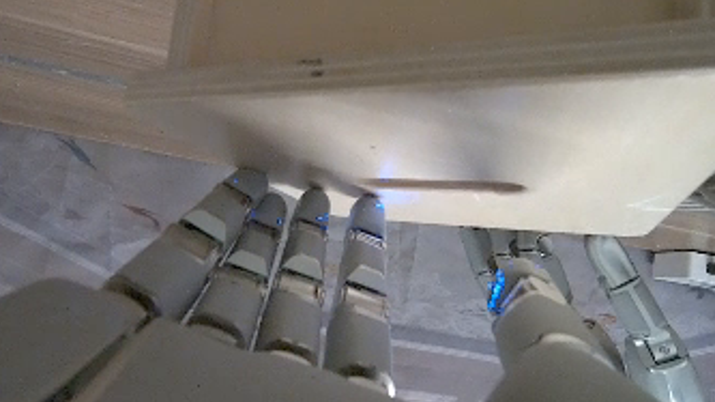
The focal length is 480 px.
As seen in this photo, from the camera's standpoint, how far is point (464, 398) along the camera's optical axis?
81.5 centimetres

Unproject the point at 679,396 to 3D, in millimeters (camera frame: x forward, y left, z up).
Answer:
(286, -186, -106)

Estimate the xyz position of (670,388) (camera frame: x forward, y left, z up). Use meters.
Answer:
(0.284, -0.180, -0.101)

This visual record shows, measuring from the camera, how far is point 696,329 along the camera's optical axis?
1.060 meters

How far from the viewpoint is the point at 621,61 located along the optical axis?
2.86 inches

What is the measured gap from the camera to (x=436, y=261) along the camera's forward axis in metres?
0.839

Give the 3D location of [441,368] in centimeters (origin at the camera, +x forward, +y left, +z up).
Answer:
(80.9, -13.9, -26.7)

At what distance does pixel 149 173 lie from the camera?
731mm

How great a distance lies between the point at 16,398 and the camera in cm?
5.1

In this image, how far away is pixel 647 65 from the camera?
71mm

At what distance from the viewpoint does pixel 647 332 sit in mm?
283

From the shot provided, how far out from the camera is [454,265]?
847 mm
